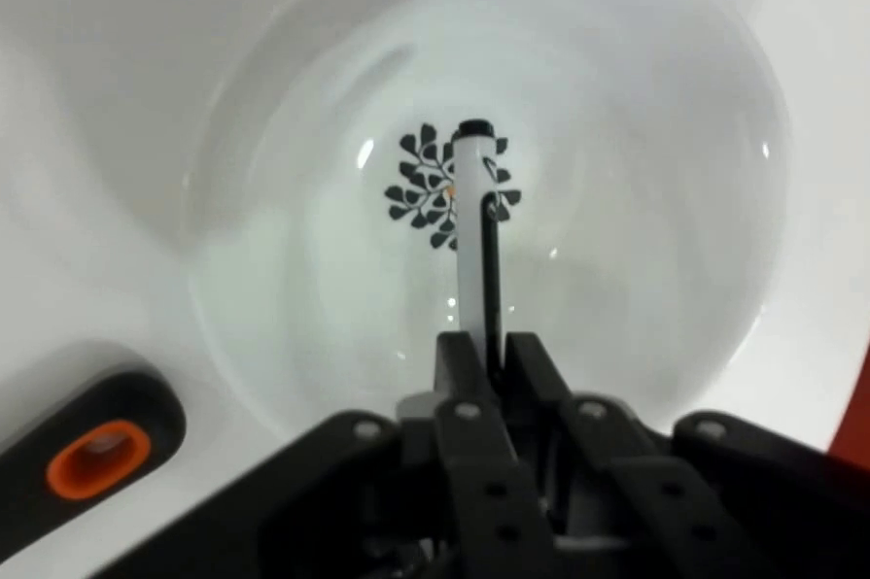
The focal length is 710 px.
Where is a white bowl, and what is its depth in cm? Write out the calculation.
Location: (581, 49)
Edge pixels: (186, 193), (786, 187)
Apparent size = sqrt((786 - 186)**2 + (193 - 187)**2) = 600 px
Real size ~ 19.1 cm
Depth = focal length * real size / apparent size = 710 * 19.1 / 600 = 22.6 cm
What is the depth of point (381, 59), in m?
0.21
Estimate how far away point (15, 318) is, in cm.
23.7
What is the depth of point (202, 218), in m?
0.23
